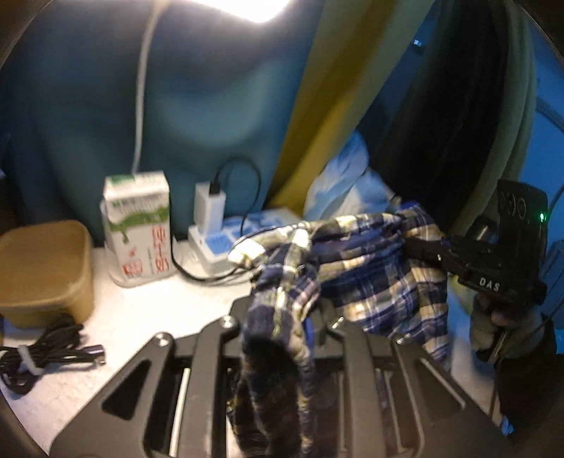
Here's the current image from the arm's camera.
[request] I'd like the distance from the camera to the surface at x=286, y=190. Give it in inches.
[reply] 13.8
[request] How much more distant from the viewpoint is the surface at x=319, y=181 than the surface at x=189, y=86 (inches)?
[reply] 6.6
[request] Is the surface at x=167, y=296 at a shallower depth than the surface at x=237, y=322? Return a boolean.
[reply] false
[request] Compute the norm of the vector from the surface at x=286, y=190 to the surface at x=237, y=322. Give it in inches.
[reply] 11.5
[request] distance from the surface at x=337, y=326 to the surface at x=167, y=296 (inches)?
[reply] 8.2
[request] What's the spatial distance between the surface at x=319, y=181 and the surface at x=186, y=62 (inches)?
[reply] 9.7
[request] is the camera less than 6 inches away from the surface at x=337, y=326
Return a boolean.
[reply] true
